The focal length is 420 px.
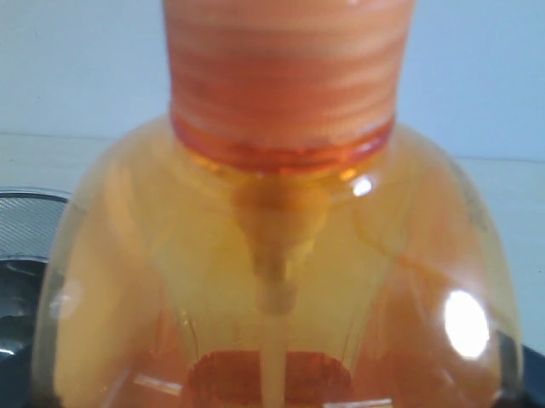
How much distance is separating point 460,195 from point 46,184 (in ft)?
1.302

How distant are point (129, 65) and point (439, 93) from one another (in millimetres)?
302

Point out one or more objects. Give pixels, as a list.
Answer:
- bottle (272, 256)

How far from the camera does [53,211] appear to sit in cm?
26.4

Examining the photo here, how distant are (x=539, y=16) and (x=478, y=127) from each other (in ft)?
0.371

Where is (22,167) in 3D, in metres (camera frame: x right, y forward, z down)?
(-0.252, 0.429, -0.019)

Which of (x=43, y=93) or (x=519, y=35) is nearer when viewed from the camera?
(x=519, y=35)

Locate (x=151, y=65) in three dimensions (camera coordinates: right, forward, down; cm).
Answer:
(-11.6, 40.7, -11.7)

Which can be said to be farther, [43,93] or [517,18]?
[43,93]

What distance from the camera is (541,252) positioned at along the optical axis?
0.352 meters

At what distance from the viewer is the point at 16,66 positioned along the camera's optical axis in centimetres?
42.5

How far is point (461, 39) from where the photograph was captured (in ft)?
1.221

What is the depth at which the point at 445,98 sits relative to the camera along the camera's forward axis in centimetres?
41.2

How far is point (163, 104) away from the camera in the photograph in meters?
0.439

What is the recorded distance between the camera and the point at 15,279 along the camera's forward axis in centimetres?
23.0

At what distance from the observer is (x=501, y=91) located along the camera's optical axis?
0.403m

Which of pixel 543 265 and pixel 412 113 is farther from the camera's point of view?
pixel 412 113

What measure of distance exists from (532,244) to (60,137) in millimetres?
483
